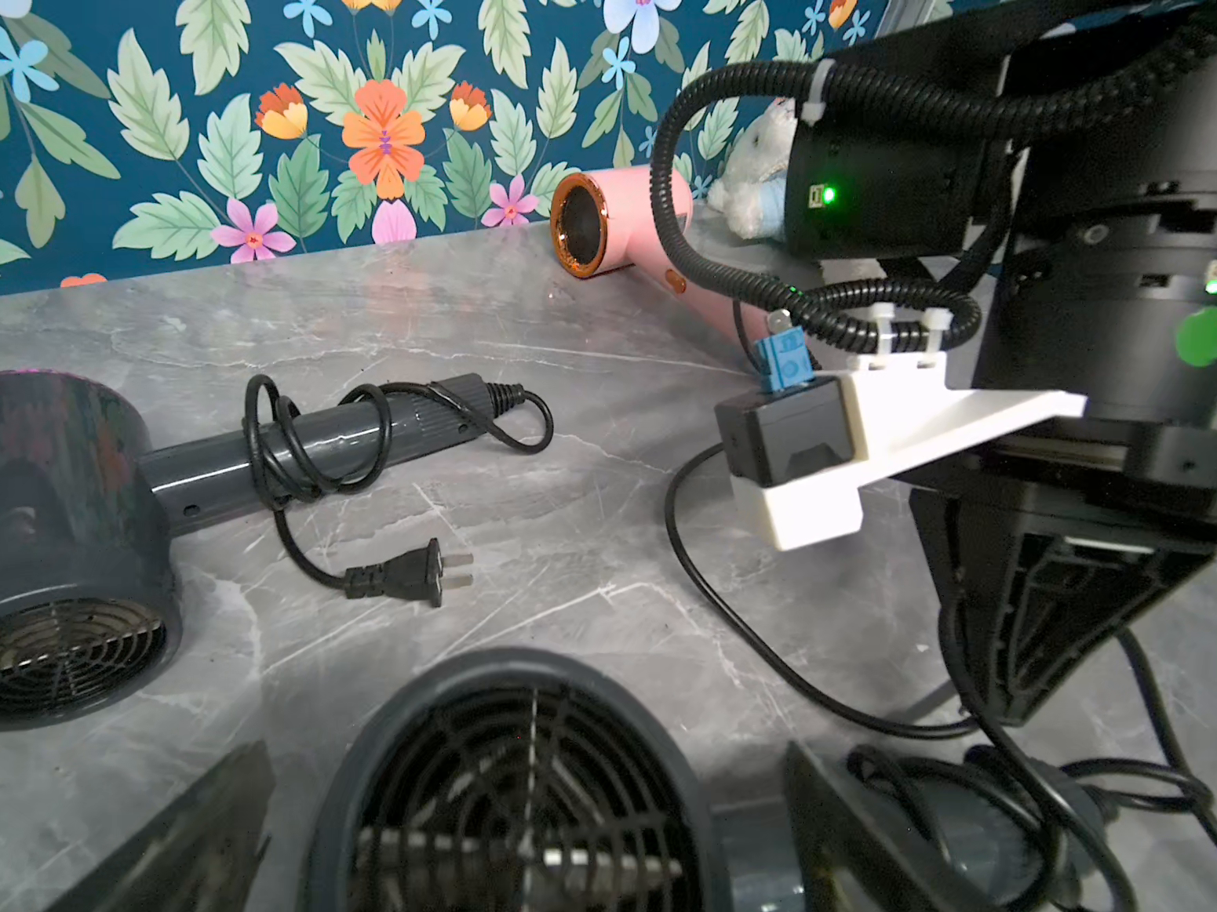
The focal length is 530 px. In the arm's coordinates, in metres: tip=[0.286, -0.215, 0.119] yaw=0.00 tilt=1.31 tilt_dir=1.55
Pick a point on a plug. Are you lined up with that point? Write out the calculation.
Plug: pixel (411, 576)
Spot straight below the gripper: (508, 910)
Offset right in the image ≈ -0.047 m
Offset up in the image ≈ 0.106 m
Image right, in the arm's axes = (cos(yaw), sin(yaw)) = (cos(0.00), sin(0.00)) = (1.000, 0.000)
Image up, in the arm's axes = (-sin(yaw), cos(yaw)) = (0.000, 1.000)
Move = offset right * image right + offset up * image up = -0.047 * (1.000, 0.000) + 0.106 * (0.000, 1.000) = (-0.047, 0.106) m
New position = tip + move = (0.286, -0.215) + (-0.047, 0.106) = (0.239, -0.109) m
Distance to move = sqrt((-0.047)^2 + 0.106^2) = 0.116 m
Lined up (within 0.02 m)? 0.116 >= 0.02, so no
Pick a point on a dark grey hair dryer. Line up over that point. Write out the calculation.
Dark grey hair dryer: pixel (50, 504)
Spot straight below the gripper: (508, 910)
Offset right in the image ≈ -0.160 m
Offset up in the image ≈ 0.087 m
Image right, in the arm's axes = (cos(yaw), sin(yaw)) = (cos(0.00), sin(0.00)) = (1.000, 0.000)
Image up, in the arm's axes = (-sin(yaw), cos(yaw)) = (0.000, 1.000)
Move = offset right * image right + offset up * image up = -0.160 * (1.000, 0.000) + 0.087 * (0.000, 1.000) = (-0.160, 0.087) m
New position = tip + move = (0.286, -0.215) + (-0.160, 0.087) = (0.126, -0.128) m
Distance to move = sqrt((-0.160)^2 + 0.087^2) = 0.182 m
Lined up already (within 0.02 m)? 0.182 >= 0.02, so no
